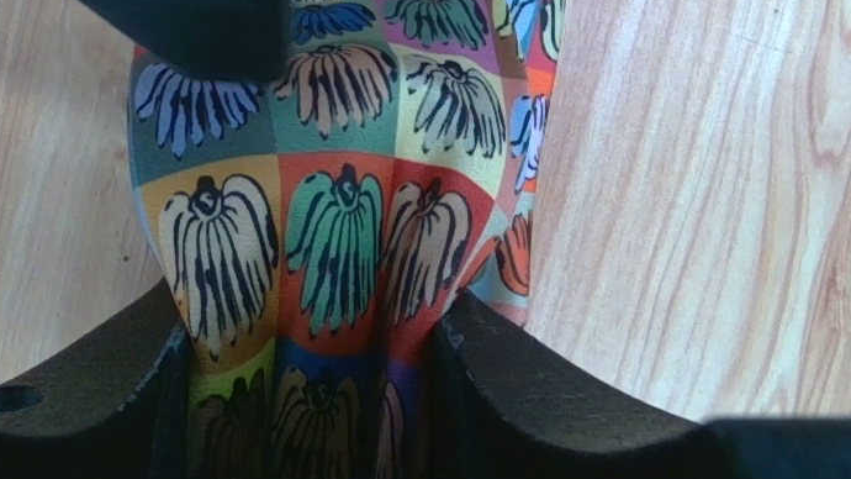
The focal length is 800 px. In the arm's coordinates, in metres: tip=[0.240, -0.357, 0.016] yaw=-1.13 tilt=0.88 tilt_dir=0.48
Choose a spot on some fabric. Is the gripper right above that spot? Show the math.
Fabric: at (333, 183)
Going straight down, the gripper lands at: (315, 251)
Error right in the image: about 0.005 m
Error up in the image: about 0.014 m
Image right, in the arm's axes = (cos(yaw), sin(yaw)) = (cos(-1.13), sin(-1.13)) = (0.427, -0.904)
Image up, in the arm's axes = (-sin(yaw), cos(yaw)) = (0.904, 0.427)
Move = error right * image right + error up * image up = 0.005 * (0.427, -0.904) + 0.014 * (0.904, 0.427) = (0.015, 0.001) m
Target = tip + move = (0.240, -0.357) + (0.015, 0.001) = (0.255, -0.356) m
Length of the move = sqrt(0.015^2 + 0.001^2) = 0.015 m
Lined up (within 0.02 m)? 0.015 < 0.02, so yes
